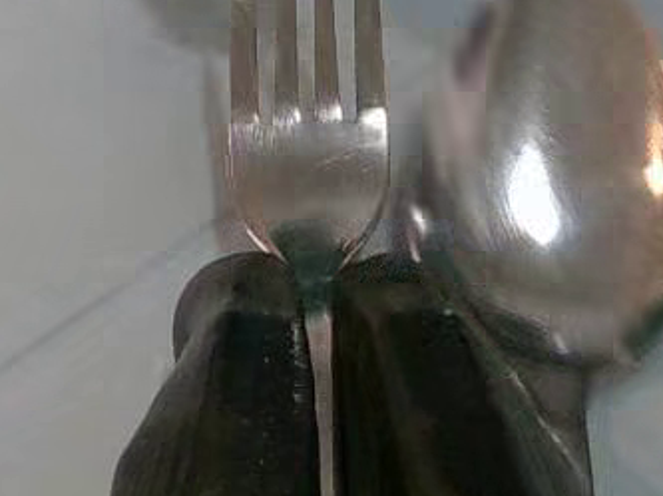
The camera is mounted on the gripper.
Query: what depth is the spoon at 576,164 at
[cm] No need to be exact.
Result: 11 cm from the camera.
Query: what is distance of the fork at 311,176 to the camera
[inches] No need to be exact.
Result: That's 4 in.
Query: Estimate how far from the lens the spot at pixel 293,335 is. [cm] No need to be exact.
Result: 8 cm from the camera.
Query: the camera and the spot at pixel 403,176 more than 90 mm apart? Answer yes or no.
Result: yes
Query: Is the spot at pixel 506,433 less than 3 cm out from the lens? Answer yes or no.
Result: no
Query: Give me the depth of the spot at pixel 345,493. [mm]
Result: Maybe 75 mm.
